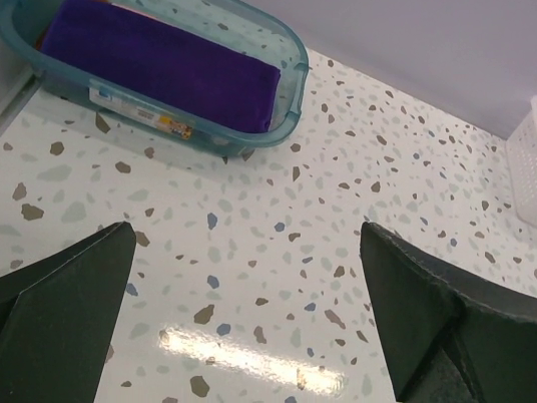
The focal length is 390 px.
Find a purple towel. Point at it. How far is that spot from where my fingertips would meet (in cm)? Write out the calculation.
Where the fingertips would meet: pixel (245, 230), depth ≈ 14.8 cm
Purple towel: pixel (167, 64), depth ≈ 50.4 cm
Ahead = object depth − fingertip depth = 50.4 − 14.8 = 35.6 cm
Right of the fingertips ≈ -12.0 cm
Down from the fingertips ≈ -15.5 cm
Distance = √(ahead² + right² + down²) = √(35.6² + (-12.0)² + (-15.5)²) = 40.6 cm
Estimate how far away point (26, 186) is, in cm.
41.2
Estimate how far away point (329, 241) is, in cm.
52.0
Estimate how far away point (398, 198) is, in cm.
60.8
